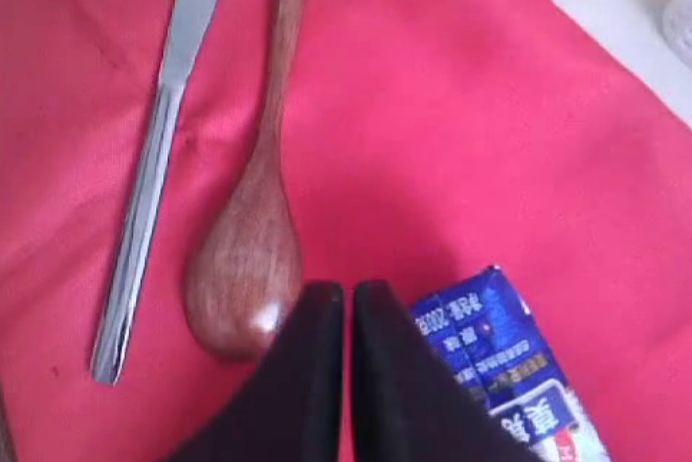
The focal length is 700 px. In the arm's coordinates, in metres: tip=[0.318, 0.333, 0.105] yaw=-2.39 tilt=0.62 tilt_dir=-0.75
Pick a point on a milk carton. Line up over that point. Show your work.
Milk carton: at (519, 379)
Spot straight below the gripper: (350, 324)
Error right in the picture ~ 0.045 m
Error up in the picture ~ -0.013 m
Picture right, in the arm's axes = (cos(yaw), sin(yaw)) = (cos(-2.39), sin(-2.39)) = (-0.731, -0.683)
Picture up, in the arm's axes = (-sin(yaw), cos(yaw)) = (0.683, -0.731)
Move = error right * picture right + error up * picture up = 0.045 * (-0.731, -0.683) + (-0.013) * (0.683, -0.731) = (-0.042, -0.021) m
Goal = tip + move = (0.318, 0.333) + (-0.042, -0.021) = (0.276, 0.312) m
Distance to move = sqrt((-0.042)**2 + (-0.021)**2) = 0.047 m
Lined up already (within 0.02 m)? 0.047 >= 0.02, so no
